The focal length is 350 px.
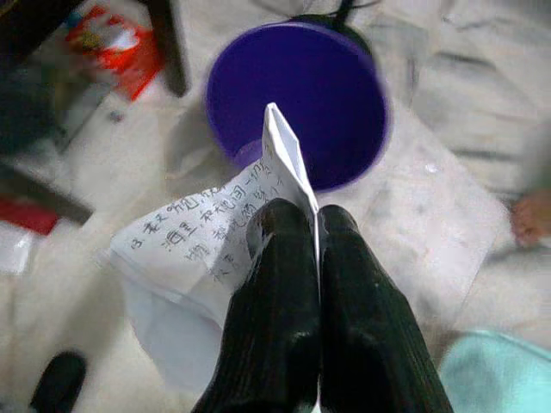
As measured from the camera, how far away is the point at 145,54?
728 mm

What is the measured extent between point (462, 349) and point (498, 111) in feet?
2.587

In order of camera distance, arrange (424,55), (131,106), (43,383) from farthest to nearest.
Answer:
1. (424,55)
2. (131,106)
3. (43,383)

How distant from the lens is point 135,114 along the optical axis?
0.776 meters

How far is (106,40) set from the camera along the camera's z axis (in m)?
0.700

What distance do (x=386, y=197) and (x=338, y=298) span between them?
80.2cm

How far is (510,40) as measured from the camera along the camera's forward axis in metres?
0.986

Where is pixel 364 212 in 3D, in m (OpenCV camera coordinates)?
(0.207, 0.020, 0.806)

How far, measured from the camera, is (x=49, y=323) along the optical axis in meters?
0.644

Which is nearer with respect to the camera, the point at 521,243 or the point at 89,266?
the point at 89,266

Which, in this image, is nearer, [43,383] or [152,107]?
[43,383]

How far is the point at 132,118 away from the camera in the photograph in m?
0.774

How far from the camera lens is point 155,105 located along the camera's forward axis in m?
0.788

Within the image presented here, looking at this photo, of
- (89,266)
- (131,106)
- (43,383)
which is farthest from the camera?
(131,106)

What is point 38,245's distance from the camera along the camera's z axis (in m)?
0.671

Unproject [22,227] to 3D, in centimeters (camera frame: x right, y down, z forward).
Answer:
(-46.8, 4.5, 65.0)

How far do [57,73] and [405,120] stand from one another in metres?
0.805

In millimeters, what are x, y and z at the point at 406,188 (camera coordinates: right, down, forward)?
(317, -37, 838)

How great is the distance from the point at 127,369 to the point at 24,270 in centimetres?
26.8

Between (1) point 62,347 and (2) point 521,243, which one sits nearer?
(1) point 62,347

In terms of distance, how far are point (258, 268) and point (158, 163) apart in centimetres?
73.8

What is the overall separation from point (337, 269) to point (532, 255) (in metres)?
1.003

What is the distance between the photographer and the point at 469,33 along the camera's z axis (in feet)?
3.186
